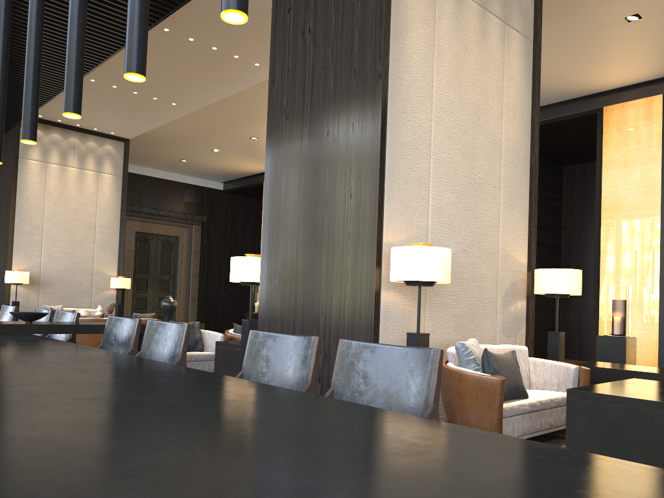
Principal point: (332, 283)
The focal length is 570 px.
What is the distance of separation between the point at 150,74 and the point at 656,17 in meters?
6.58

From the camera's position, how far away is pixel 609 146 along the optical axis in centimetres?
879

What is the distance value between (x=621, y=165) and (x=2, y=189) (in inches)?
423

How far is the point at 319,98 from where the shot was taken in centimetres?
421

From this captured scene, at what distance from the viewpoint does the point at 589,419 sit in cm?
319

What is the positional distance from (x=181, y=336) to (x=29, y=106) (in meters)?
1.26

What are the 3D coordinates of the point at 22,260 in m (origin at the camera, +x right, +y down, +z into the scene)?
(-5.62, -0.41, 10.43)

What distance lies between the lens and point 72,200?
11028 mm

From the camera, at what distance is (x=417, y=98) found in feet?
13.3

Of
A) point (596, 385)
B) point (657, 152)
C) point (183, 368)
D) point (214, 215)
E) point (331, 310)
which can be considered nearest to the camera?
point (183, 368)

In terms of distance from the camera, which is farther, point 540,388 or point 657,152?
point 657,152

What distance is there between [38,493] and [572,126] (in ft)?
34.2

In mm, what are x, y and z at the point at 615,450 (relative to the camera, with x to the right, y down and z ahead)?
(1523, 898, 3082)

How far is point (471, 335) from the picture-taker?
14.8ft

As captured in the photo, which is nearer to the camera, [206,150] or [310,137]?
[310,137]

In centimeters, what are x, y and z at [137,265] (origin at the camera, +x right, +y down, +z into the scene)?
(-516, -46, 1520)

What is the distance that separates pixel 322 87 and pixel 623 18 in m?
4.53

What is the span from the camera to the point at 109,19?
6234 millimetres

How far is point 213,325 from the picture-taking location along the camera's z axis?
16606 mm

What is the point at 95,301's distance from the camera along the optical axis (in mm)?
11322

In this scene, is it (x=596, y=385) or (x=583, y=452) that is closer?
(x=583, y=452)

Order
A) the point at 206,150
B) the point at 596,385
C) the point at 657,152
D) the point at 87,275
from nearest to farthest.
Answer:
the point at 596,385, the point at 657,152, the point at 87,275, the point at 206,150

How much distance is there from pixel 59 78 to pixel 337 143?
5855 mm
